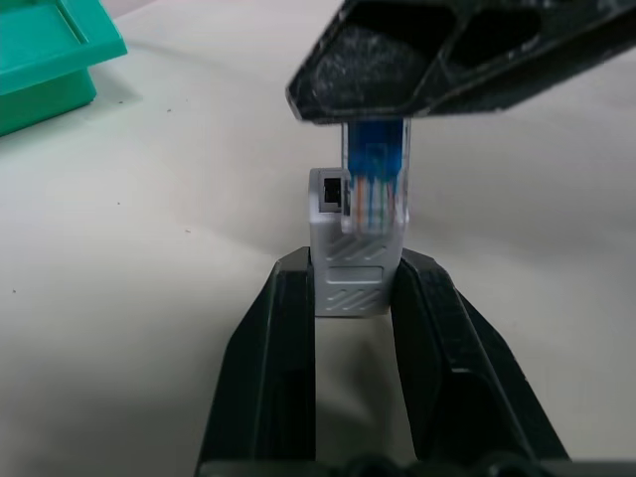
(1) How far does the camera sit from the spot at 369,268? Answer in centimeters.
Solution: 8.6 centimeters
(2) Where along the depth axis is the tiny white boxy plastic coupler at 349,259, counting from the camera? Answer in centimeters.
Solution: 8.5 centimeters
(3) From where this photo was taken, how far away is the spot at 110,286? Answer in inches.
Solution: 4.4 inches
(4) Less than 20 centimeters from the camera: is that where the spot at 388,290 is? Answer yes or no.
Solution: yes
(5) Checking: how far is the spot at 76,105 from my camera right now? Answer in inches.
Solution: 6.8 inches
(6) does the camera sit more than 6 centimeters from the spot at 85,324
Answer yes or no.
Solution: yes
